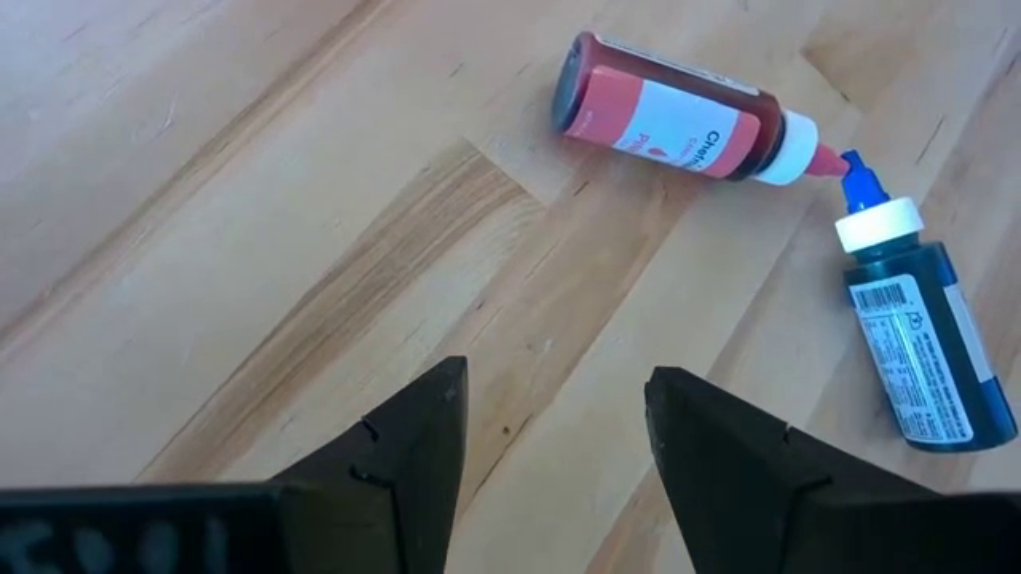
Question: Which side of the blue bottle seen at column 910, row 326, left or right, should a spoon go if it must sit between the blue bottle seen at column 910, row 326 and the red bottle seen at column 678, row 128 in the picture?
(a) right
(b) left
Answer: (b)

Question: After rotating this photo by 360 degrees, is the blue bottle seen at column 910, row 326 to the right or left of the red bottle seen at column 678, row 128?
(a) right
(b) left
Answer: (a)

